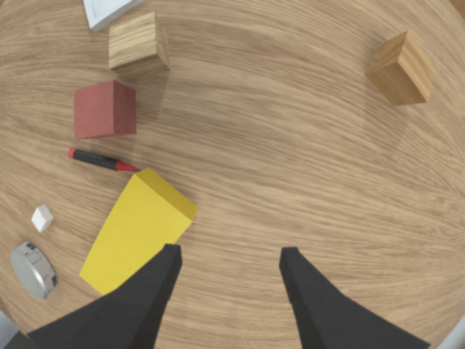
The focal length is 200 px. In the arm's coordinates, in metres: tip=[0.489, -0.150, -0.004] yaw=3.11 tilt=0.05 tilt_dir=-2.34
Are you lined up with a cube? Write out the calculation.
Cube: pixel (104, 111)
Spot straight below the gripper: (228, 199)
Error right in the image ≈ -0.089 m
Error up in the image ≈ 0.072 m
Image right, in the arm's axes = (cos(yaw), sin(yaw)) = (cos(3.11), sin(3.11)) = (-1.000, 0.032)
Image up, in the arm's axes = (-sin(yaw), cos(yaw)) = (-0.032, -1.000)
Move = error right × image right + error up × image up = -0.089 × (-1.000, 0.032) + 0.072 × (-0.032, -1.000) = (0.087, -0.075) m
Target = tip + move = (0.489, -0.150) + (0.087, -0.075) = (0.576, -0.225) m
Distance to move = √(0.087² + (-0.075)²) = 0.115 m
Lined up (within 0.02 m)? 0.115 ≥ 0.02, so no
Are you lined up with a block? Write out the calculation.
Block: pixel (136, 230)
Spot straight below the gripper: (228, 199)
Error right in the image ≈ -0.072 m
Error up in the image ≈ -0.018 m
Image right, in the arm's axes = (cos(yaw), sin(yaw)) = (cos(3.11), sin(3.11)) = (-1.000, 0.032)
Image up, in the arm's axes = (-sin(yaw), cos(yaw)) = (-0.032, -1.000)
Move = error right × image right + error up × image up = -0.072 × (-1.000, 0.032) + (-0.018) × (-0.032, -1.000) = (0.073, 0.016) m
Target = tip + move = (0.489, -0.150) + (0.073, 0.016) = (0.562, -0.134) m
Distance to move = √(0.073² + 0.016²) = 0.075 m
Lined up (within 0.02 m)? 0.075 ≥ 0.02, so no
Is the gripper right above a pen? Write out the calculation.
Pen: pixel (100, 160)
Spot straight below the gripper: (228, 199)
Error right in the image ≈ -0.114 m
Error up in the image ≈ 0.034 m
Image right, in the arm's axes = (cos(yaw), sin(yaw)) = (cos(3.11), sin(3.11)) = (-1.000, 0.032)
Image up, in the arm's axes = (-sin(yaw), cos(yaw)) = (-0.032, -1.000)
Move = error right × image right + error up × image up = -0.114 × (-1.000, 0.032) + 0.034 × (-0.032, -1.000) = (0.113, -0.038) m
Target = tip + move = (0.489, -0.150) + (0.113, -0.038) = (0.602, -0.188) m
Distance to move = √(0.113² + (-0.038)²) = 0.119 m
Lined up (within 0.02 m)? 0.119 ≥ 0.02, so no
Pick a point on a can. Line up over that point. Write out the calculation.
Can: pixel (34, 270)
Spot straight below the gripper: (228, 199)
Error right in the image ≈ -0.252 m
Error up in the image ≈ -0.103 m
Image right, in the arm's axes = (cos(yaw), sin(yaw)) = (cos(3.11), sin(3.11)) = (-1.000, 0.032)
Image up, in the arm's axes = (-sin(yaw), cos(yaw)) = (-0.032, -1.000)
Move = error right × image right + error up × image up = -0.252 × (-1.000, 0.032) + (-0.103) × (-0.032, -1.000) = (0.255, 0.095) m
Target = tip + move = (0.489, -0.150) + (0.255, 0.095) = (0.744, -0.055) m
Distance to move = √(0.255² + 0.095²) = 0.272 m
Lined up to begin with (within 0.02 m)? 0.272 ≥ 0.02, so no
